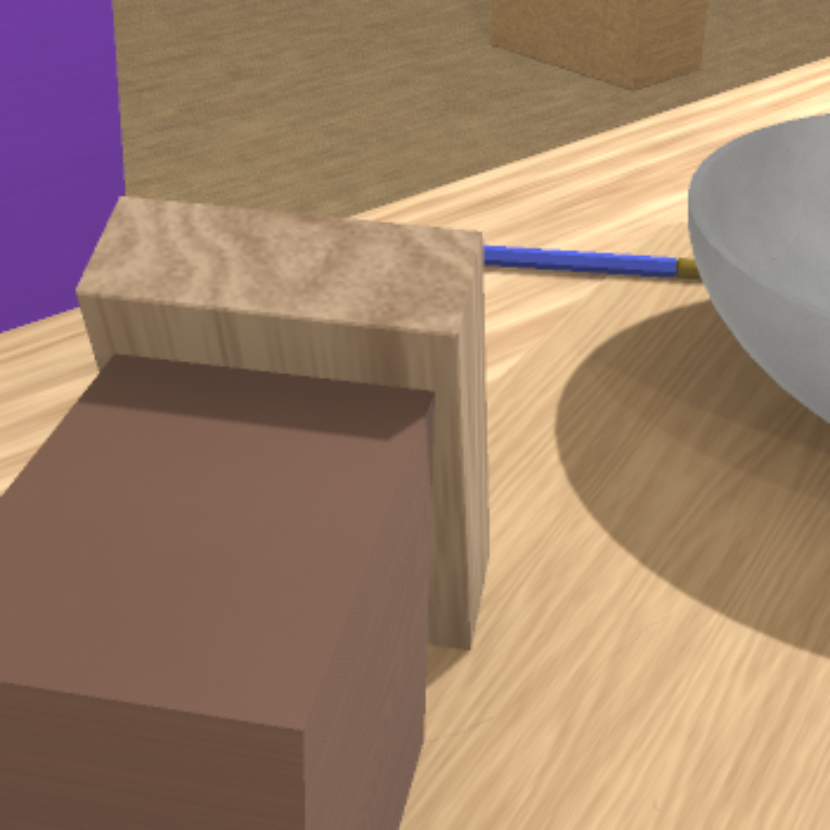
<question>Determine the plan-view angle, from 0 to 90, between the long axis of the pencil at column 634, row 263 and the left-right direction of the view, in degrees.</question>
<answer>about 7°</answer>
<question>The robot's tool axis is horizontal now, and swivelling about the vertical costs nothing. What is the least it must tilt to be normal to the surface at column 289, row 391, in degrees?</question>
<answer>about 90°</answer>
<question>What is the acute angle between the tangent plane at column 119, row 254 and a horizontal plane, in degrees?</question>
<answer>about 20°</answer>
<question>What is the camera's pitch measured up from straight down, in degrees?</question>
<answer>about 60°</answer>
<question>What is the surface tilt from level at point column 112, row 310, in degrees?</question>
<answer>about 71°</answer>
